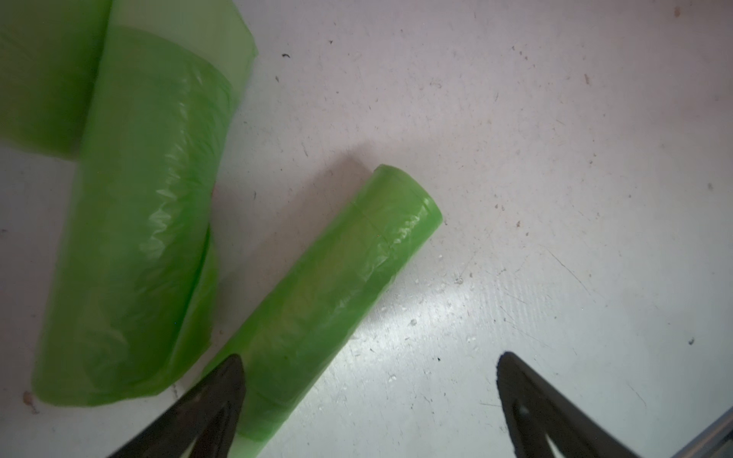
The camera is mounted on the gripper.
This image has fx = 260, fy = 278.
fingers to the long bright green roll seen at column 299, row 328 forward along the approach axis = 0.5 inches.
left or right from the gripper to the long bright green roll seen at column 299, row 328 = Left.
